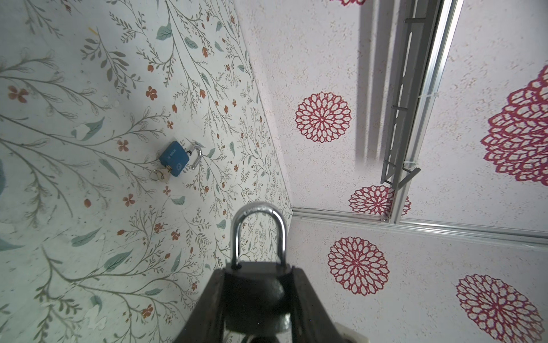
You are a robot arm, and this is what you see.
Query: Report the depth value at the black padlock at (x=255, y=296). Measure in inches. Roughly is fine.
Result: 3 inches
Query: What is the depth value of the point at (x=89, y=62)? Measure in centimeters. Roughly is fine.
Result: 20 centimeters
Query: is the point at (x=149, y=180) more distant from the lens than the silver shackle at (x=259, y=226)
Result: no
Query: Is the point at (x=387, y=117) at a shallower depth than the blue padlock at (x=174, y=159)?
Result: no
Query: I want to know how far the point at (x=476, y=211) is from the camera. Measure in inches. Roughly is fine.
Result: 25 inches
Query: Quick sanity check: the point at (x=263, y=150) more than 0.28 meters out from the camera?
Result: yes
